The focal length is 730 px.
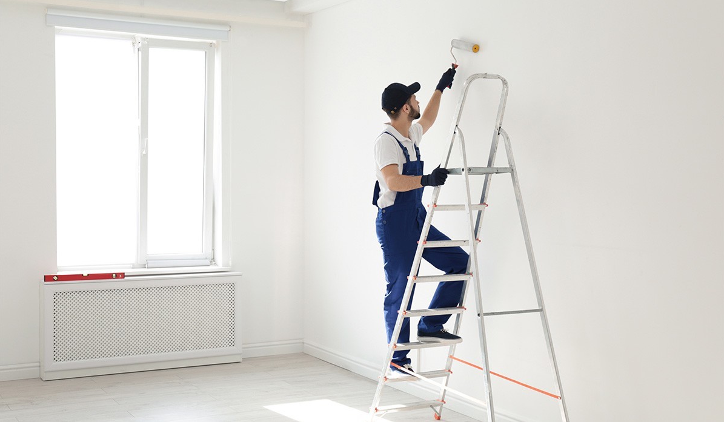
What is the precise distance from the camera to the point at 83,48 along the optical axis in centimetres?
548

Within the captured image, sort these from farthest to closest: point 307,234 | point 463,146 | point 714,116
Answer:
point 307,234, point 463,146, point 714,116

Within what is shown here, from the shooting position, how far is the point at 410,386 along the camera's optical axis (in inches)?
187

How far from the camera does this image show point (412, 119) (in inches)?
159

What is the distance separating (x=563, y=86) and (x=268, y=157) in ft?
9.76

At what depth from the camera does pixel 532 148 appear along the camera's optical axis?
3746mm

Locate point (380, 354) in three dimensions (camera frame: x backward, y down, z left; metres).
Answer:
(-5.09, 1.00, -0.13)

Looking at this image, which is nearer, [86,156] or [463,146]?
[463,146]

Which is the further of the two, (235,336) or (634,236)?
(235,336)

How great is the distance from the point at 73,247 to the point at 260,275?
4.75 feet

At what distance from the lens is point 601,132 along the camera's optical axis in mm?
3369

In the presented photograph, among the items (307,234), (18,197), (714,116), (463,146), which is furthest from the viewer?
(307,234)

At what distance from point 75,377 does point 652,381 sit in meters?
3.89

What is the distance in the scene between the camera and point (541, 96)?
3687 millimetres

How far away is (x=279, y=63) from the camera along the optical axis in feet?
19.7

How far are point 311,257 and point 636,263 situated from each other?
10.6 ft

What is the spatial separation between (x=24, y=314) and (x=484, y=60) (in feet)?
11.8

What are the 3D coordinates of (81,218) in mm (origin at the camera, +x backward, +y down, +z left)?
(-5489, 55, 2114)

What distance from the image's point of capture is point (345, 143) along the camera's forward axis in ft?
18.0

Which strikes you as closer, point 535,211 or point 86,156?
point 535,211

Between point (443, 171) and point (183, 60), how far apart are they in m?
3.08

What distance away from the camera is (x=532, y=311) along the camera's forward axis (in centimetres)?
342

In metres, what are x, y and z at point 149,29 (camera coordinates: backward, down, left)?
(-5.50, -1.37, 1.60)
